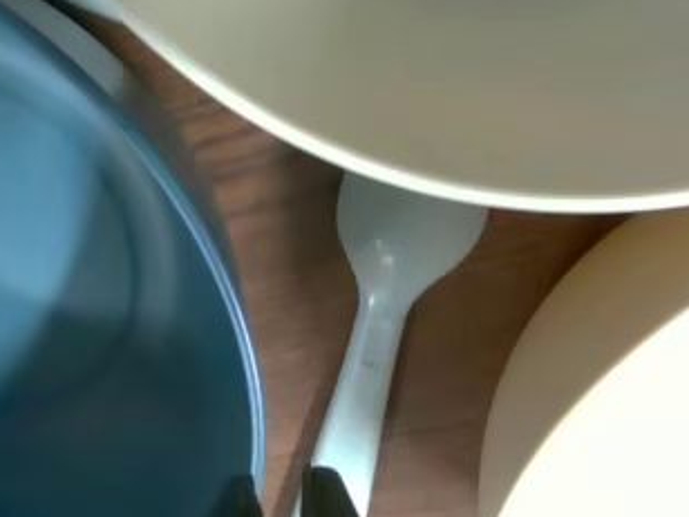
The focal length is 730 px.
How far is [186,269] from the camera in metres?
0.168

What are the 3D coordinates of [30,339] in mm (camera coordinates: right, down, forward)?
(-82, 21, 182)

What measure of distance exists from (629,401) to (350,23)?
125 mm

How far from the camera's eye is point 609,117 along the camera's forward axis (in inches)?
4.56

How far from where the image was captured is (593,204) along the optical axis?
0.103 metres

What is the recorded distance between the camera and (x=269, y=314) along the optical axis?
0.186 m

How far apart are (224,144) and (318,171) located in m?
0.023

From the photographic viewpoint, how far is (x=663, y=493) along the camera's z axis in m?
0.209

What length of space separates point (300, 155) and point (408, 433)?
0.274 feet

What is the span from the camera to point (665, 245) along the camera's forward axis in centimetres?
13.9

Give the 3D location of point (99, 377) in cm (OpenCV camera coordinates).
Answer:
(-6.4, 3.1, 18.4)

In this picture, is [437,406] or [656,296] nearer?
[656,296]

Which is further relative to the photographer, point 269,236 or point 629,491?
point 629,491

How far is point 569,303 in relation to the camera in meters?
0.157

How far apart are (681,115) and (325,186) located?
0.261 ft

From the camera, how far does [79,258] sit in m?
0.173

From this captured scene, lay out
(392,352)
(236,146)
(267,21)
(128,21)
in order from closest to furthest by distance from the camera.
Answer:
(128,21), (267,21), (236,146), (392,352)

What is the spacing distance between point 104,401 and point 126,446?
0.046 ft

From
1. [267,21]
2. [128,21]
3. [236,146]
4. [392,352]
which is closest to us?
[128,21]

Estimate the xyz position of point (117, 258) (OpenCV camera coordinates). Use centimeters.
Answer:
(-5.6, 0.0, 17.3)

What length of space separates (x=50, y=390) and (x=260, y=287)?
0.209 feet

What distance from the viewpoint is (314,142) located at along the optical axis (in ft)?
0.325

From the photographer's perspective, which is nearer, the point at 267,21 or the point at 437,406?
the point at 267,21
